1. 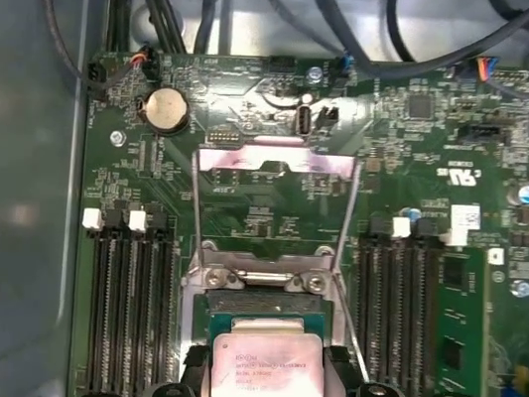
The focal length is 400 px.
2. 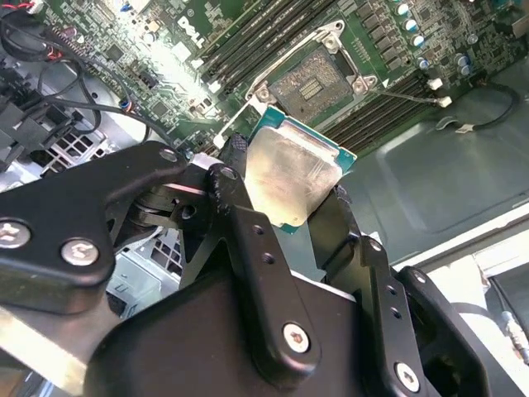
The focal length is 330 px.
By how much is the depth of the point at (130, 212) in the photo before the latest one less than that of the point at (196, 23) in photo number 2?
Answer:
9.7 centimetres
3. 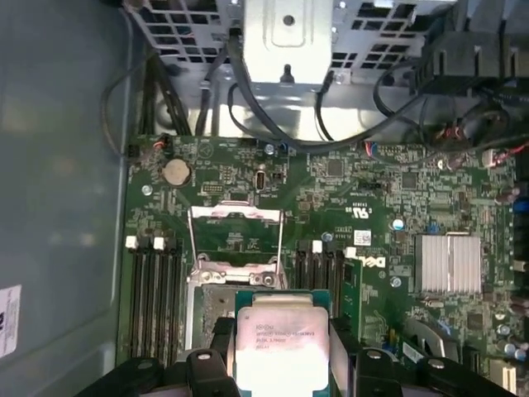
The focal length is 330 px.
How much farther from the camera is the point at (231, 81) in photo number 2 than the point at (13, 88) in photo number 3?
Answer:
15.5 centimetres
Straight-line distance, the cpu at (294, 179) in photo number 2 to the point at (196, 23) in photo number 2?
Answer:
19.4 centimetres
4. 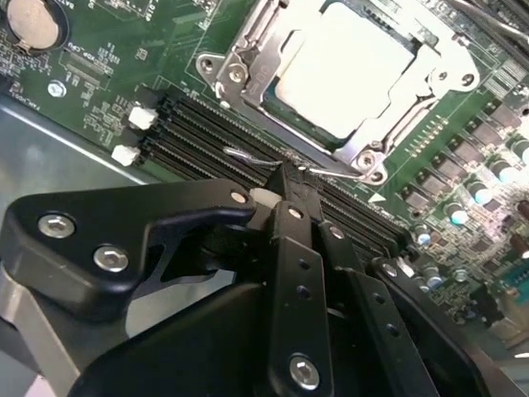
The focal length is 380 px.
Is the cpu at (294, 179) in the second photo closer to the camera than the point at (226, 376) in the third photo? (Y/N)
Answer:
N
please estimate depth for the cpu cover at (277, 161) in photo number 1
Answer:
19.0 centimetres
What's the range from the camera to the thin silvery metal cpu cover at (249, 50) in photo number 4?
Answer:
15.3 centimetres
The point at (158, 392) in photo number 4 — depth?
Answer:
5.5 centimetres
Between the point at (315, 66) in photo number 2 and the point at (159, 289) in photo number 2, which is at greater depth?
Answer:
the point at (159, 289) in photo number 2
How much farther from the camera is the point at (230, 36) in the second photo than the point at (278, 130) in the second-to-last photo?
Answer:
5.1 centimetres
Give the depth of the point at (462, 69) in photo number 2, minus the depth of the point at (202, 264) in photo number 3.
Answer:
3.6 centimetres
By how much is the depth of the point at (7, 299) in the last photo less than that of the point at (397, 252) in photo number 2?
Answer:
15.9 centimetres
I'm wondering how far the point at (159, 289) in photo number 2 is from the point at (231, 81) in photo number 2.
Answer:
21.4 centimetres
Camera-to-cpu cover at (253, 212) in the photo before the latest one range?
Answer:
23.1 centimetres
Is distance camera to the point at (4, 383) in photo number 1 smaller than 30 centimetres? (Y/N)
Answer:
Y
